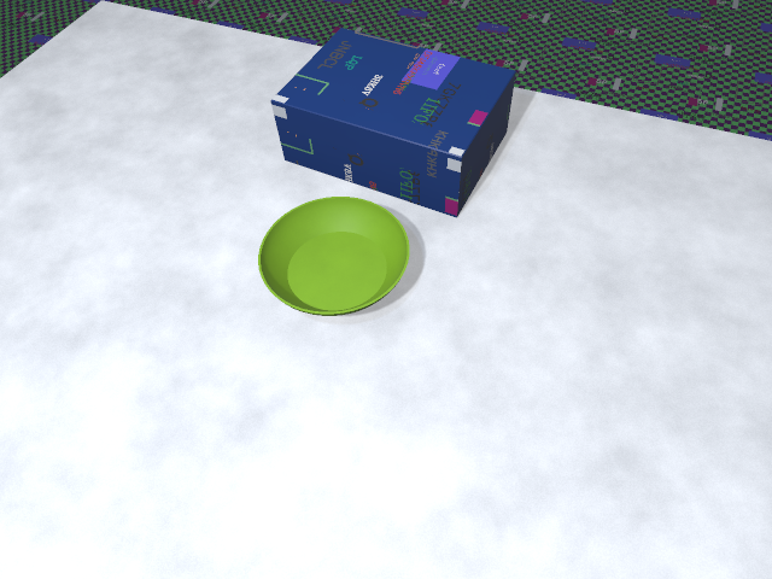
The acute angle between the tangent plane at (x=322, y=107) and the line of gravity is 89 degrees.
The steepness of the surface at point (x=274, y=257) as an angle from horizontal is 52 degrees.
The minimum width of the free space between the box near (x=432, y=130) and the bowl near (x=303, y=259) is 36 millimeters.
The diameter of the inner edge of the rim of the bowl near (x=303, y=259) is 105 millimeters.
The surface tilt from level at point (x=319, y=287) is 0 degrees.
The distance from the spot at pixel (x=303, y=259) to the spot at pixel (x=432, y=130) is 137 millimeters.
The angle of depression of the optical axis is 54 degrees.
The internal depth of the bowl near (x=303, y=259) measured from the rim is 21 millimeters.
